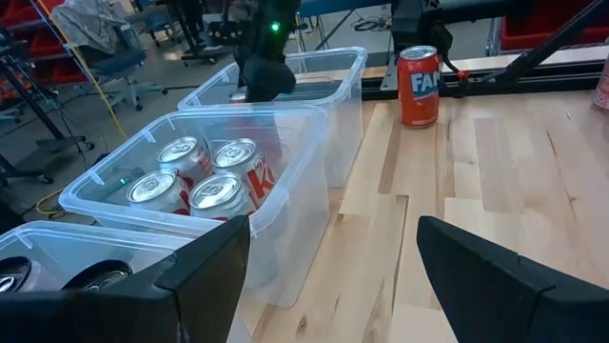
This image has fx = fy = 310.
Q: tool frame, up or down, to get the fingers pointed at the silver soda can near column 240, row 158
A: down
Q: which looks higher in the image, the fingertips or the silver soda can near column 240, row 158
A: the silver soda can near column 240, row 158
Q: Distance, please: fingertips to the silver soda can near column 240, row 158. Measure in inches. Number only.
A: 9.9
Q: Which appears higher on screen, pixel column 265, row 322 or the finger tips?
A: the finger tips
